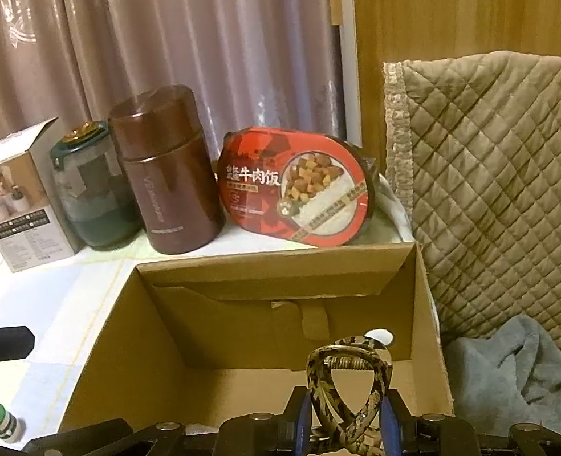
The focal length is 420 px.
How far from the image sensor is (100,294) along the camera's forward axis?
508 millimetres

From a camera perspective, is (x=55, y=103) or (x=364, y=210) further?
(x=55, y=103)

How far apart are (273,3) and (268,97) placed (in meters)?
0.321

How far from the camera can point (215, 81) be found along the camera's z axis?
4.438 ft

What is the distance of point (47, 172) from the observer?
21.17 inches

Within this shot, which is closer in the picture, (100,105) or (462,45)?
(462,45)

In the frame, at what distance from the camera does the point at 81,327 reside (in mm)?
465

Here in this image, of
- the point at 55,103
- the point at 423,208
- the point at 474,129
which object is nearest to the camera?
the point at 474,129

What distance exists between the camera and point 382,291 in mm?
300

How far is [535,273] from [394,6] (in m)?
0.435

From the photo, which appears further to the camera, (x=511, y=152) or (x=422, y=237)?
(x=422, y=237)

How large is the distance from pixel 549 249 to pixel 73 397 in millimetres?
615

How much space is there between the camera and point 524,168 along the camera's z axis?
1.628 ft

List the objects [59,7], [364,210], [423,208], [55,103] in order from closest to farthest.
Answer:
[364,210]
[423,208]
[59,7]
[55,103]

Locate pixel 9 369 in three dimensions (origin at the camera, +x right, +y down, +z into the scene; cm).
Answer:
(-34.0, 15.4, 42.8)

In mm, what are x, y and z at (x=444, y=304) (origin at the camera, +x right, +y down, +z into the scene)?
(247, 111, 601)

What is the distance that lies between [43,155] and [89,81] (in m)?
0.907

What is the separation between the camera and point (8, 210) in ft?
1.752

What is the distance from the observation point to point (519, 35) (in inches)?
17.91

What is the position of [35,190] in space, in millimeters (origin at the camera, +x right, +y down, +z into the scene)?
(-344, -64, 527)

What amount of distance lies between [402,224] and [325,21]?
959mm

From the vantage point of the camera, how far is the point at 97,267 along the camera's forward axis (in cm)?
55.8

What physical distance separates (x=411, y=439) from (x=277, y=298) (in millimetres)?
227
